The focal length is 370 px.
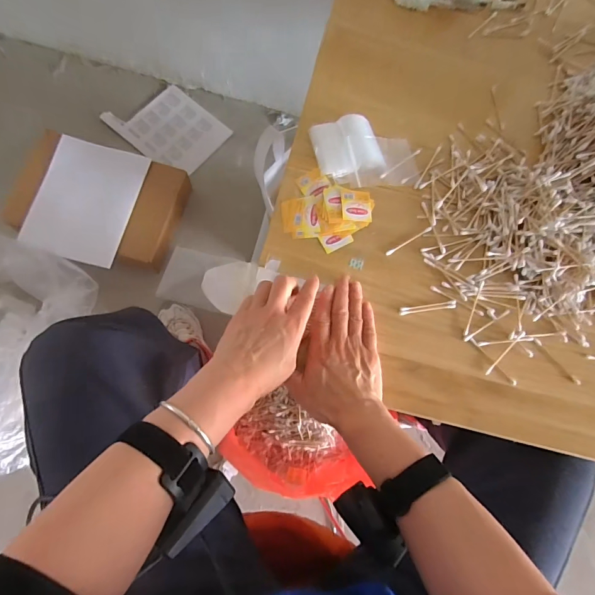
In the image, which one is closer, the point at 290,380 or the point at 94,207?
the point at 290,380

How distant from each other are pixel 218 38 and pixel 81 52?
469 mm

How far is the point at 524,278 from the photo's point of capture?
19.07 inches

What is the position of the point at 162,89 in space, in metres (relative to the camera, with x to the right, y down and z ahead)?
(-0.421, -0.649, 1.162)

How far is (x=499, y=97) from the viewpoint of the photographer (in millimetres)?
543

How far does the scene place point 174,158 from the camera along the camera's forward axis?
3.617ft

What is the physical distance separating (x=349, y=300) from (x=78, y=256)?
0.761 metres

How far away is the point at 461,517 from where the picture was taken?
29.4 cm

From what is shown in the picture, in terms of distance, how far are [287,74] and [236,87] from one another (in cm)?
16.6

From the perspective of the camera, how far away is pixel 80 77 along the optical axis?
3.896 feet

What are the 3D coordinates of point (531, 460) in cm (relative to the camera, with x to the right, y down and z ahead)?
(27.8, 19.4, 44.2)

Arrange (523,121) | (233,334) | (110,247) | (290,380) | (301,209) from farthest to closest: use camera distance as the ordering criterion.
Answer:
(110,247)
(523,121)
(301,209)
(290,380)
(233,334)

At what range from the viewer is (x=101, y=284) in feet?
2.996

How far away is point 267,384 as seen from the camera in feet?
1.155

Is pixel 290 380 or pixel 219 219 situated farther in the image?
pixel 219 219

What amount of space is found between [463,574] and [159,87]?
1.357 metres

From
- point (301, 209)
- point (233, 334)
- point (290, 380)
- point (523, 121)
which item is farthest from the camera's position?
point (523, 121)

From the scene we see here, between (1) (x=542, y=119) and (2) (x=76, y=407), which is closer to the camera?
(2) (x=76, y=407)

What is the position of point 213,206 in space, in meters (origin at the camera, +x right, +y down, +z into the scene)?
(-0.235, -0.255, 1.044)

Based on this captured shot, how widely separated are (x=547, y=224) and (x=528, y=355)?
169mm

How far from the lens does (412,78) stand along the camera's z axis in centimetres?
54.5

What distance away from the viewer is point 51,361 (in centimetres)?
43.8

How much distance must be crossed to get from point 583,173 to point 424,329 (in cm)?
31.3
